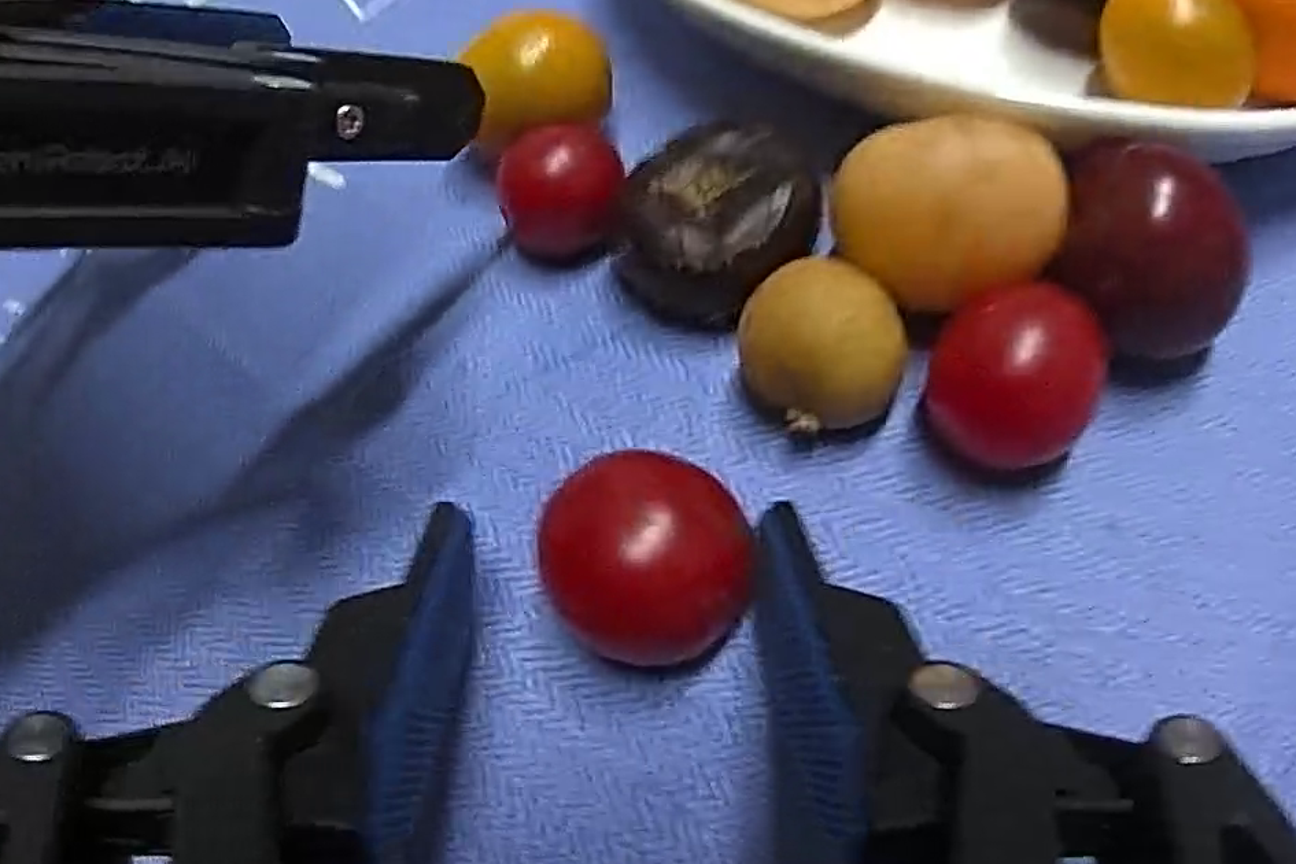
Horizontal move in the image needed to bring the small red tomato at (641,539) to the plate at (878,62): right.
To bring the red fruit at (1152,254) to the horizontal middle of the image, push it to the left.
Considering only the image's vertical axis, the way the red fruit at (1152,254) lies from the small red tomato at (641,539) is up.
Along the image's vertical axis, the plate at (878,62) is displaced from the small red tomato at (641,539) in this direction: up.
